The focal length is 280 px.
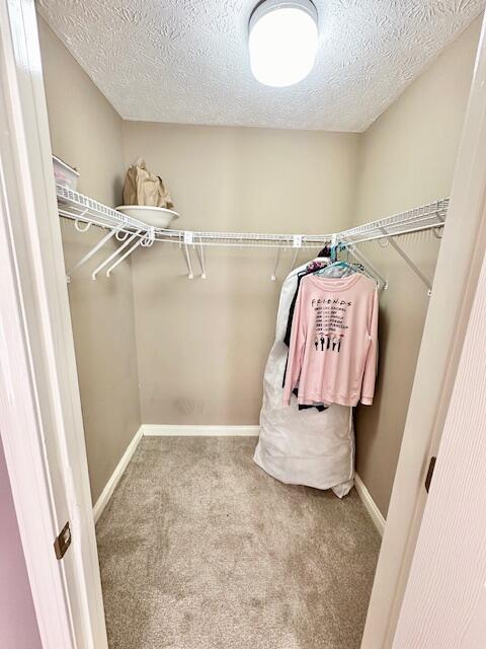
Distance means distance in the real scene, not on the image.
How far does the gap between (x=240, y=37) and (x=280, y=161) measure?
0.86 meters

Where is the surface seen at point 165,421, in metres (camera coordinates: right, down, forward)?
(-0.68, 0.84, 2.42)

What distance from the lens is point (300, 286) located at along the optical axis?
167cm

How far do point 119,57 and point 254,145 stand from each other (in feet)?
3.06

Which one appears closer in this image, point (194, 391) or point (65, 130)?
point (65, 130)

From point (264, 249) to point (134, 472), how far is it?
1903mm

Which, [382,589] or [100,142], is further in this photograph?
[100,142]

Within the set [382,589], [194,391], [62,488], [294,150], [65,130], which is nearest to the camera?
[62,488]

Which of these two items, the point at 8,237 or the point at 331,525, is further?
the point at 331,525

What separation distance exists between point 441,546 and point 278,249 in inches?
73.7

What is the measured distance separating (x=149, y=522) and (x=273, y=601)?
0.79 metres

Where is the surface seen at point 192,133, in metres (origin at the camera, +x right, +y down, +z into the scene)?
(-0.35, -1.33, 1.93)

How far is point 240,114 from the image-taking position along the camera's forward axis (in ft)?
5.83

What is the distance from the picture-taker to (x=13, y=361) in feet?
1.52

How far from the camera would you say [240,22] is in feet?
3.68

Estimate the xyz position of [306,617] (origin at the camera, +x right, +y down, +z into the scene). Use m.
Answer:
(0.28, 1.28, 1.21)

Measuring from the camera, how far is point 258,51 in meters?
1.12

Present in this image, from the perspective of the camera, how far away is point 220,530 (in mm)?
1603

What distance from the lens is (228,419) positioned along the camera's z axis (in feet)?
7.97

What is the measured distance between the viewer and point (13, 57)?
42 centimetres

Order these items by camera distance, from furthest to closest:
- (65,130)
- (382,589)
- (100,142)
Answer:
(100,142) > (65,130) > (382,589)

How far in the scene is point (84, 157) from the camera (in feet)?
4.84

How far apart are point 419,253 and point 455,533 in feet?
4.03
